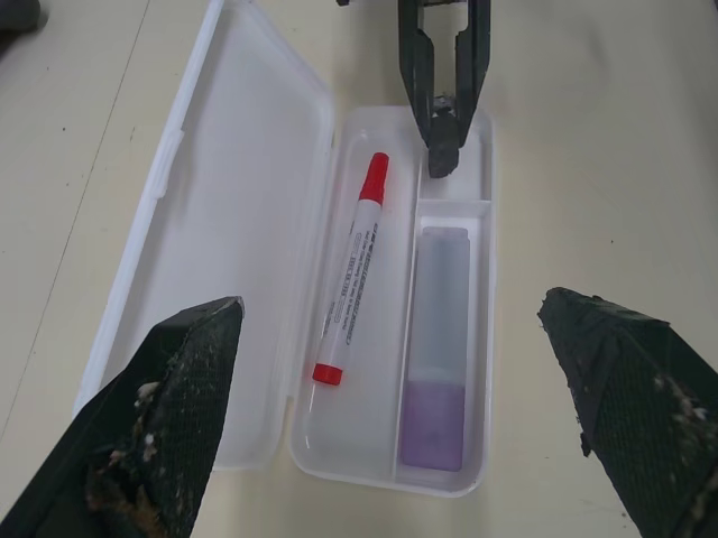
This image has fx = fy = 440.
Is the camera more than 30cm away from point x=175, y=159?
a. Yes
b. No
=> b.
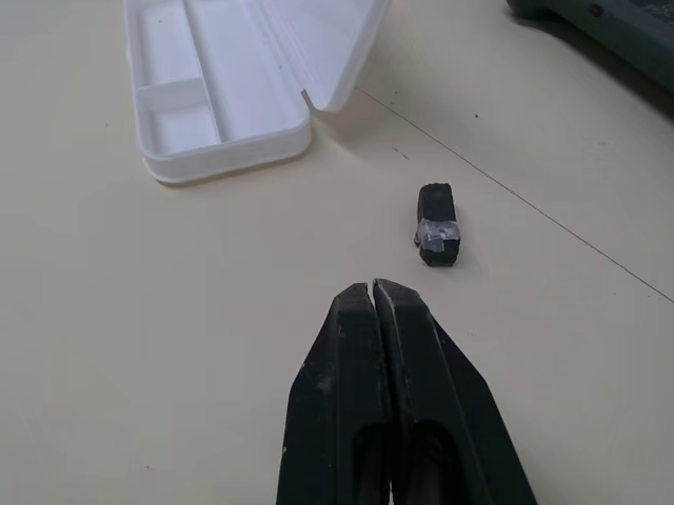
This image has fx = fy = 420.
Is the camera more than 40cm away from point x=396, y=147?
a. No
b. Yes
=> a.
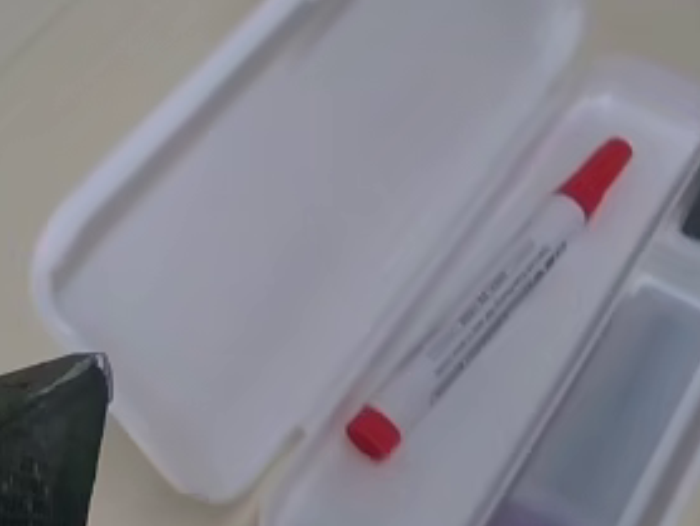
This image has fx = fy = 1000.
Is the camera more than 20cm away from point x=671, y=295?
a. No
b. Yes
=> b.
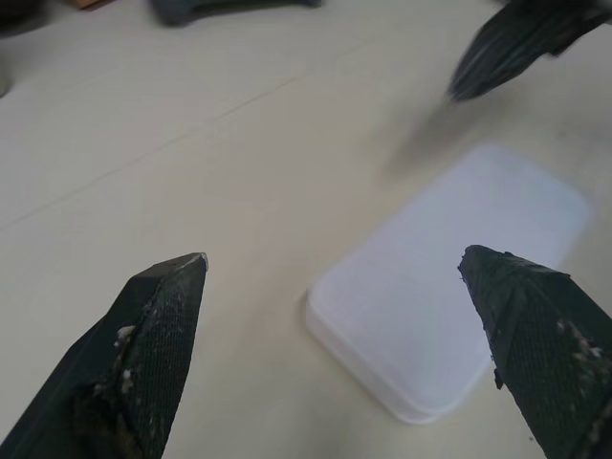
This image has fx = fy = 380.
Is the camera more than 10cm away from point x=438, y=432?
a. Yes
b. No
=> a.
